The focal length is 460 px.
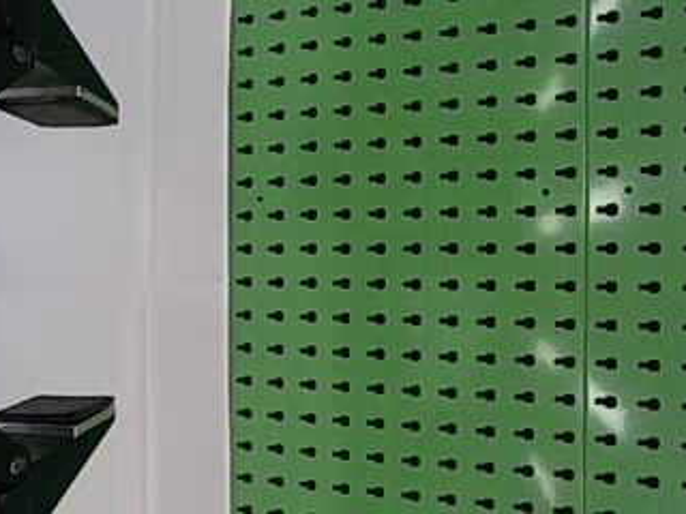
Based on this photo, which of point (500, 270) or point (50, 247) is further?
point (500, 270)

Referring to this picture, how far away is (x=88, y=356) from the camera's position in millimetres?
405

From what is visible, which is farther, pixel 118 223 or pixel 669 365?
pixel 669 365

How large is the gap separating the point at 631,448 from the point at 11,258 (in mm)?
711

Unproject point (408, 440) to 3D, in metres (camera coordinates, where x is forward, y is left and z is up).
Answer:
(0.646, -0.091, -0.256)

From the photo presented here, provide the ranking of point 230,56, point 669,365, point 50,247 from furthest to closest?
point 230,56
point 669,365
point 50,247

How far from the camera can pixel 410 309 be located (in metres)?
0.650

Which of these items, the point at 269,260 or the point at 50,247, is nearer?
the point at 50,247

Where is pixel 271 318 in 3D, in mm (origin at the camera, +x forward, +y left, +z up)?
(686, 107, -91)

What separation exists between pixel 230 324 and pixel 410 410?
0.955 ft

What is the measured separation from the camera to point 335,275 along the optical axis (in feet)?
2.195

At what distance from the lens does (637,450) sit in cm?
59.5

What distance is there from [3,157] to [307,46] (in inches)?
18.44

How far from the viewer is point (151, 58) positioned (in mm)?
512

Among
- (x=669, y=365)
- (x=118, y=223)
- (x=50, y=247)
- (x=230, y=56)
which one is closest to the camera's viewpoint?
(x=50, y=247)

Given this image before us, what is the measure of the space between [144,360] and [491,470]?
0.476 meters

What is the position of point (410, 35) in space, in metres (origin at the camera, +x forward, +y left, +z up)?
(0.655, -0.094, 0.313)

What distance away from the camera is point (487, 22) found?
63.4 cm

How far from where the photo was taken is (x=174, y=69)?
56.0cm

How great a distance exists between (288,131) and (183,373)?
370mm

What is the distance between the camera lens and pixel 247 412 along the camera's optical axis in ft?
2.282

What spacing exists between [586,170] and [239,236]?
19.21 inches

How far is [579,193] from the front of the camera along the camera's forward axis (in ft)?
2.011
